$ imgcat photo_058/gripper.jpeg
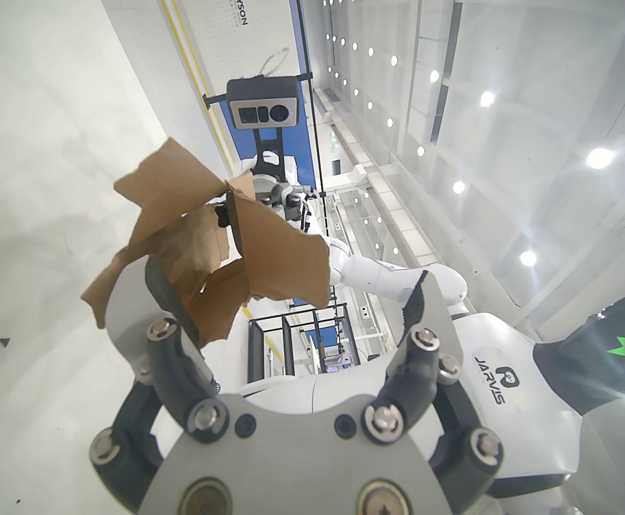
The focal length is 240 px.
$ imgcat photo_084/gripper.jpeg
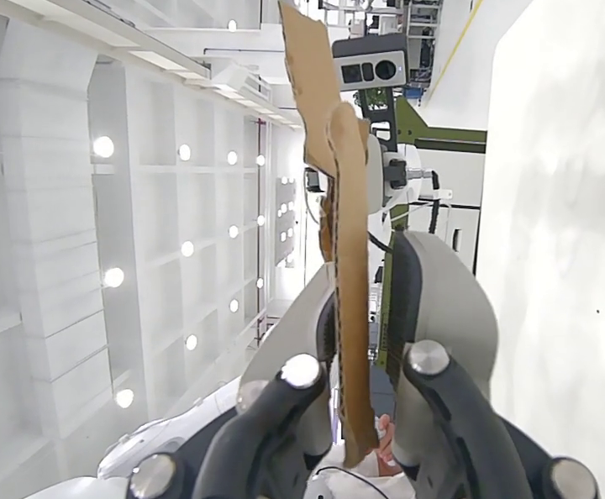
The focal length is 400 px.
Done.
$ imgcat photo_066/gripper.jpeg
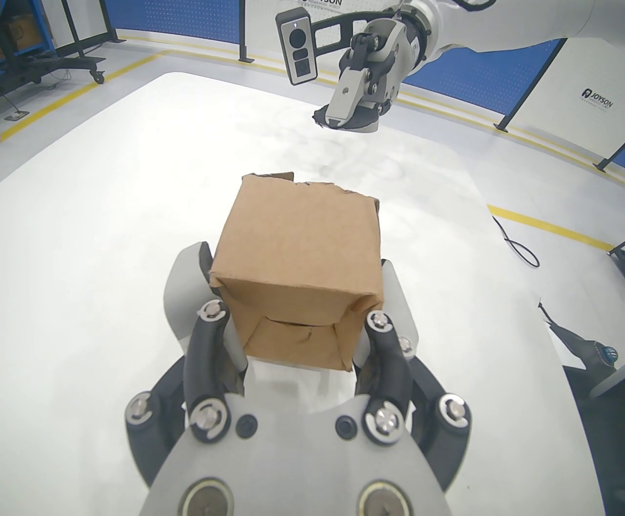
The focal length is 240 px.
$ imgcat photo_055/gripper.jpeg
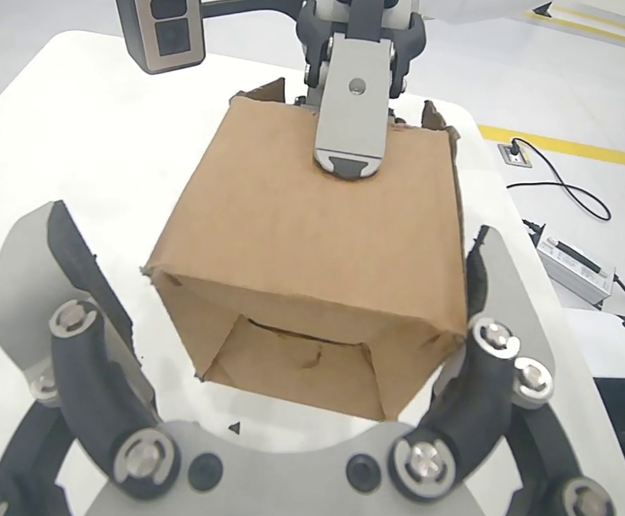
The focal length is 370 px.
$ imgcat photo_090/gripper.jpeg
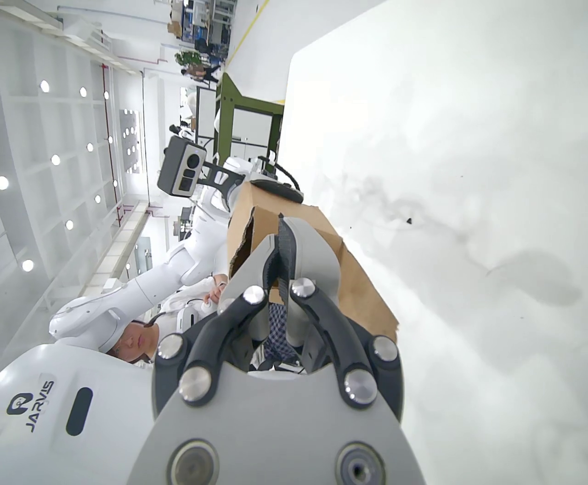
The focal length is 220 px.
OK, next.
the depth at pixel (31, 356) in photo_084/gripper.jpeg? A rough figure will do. 4.5 metres.
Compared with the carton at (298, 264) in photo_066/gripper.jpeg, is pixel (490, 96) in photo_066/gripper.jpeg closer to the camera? No.
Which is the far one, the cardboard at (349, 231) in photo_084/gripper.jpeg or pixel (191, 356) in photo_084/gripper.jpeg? Pixel (191, 356) in photo_084/gripper.jpeg.
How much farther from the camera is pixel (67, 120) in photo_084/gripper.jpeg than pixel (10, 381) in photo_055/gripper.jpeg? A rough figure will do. 4.3 metres.
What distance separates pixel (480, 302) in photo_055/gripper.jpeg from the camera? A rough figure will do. 0.1 metres.
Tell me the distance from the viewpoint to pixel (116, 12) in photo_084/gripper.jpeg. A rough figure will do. 4.6 metres.
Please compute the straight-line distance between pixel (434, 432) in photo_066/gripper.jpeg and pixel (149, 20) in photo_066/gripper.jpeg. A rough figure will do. 3.8 metres.
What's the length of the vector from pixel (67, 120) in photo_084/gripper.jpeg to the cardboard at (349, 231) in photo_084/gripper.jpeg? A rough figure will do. 5.2 metres.
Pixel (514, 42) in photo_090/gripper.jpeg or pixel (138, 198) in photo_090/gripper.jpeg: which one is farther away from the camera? Pixel (138, 198) in photo_090/gripper.jpeg.
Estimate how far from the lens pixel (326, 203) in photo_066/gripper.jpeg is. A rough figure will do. 0.1 metres.
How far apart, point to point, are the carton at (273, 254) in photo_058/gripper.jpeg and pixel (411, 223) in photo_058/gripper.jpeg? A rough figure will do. 6.3 metres.
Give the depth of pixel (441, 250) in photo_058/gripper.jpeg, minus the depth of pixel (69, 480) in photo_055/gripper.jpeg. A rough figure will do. 5.0 metres.
